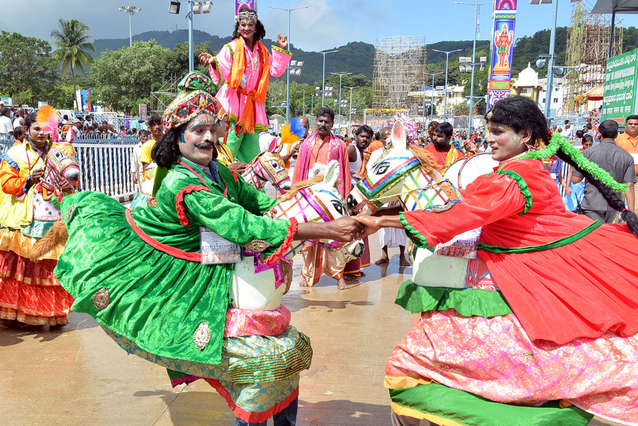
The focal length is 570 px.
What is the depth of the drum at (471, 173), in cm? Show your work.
Opposite edges: (445, 179), (490, 152)
Real span ≈ 31.8 cm
Span in pixels = √((490 - 445)² + (179 - 152)²) = 52 px
Depth = focal length · real span / span in pixels = 570 · 31.8 / 52 = 348.6 cm
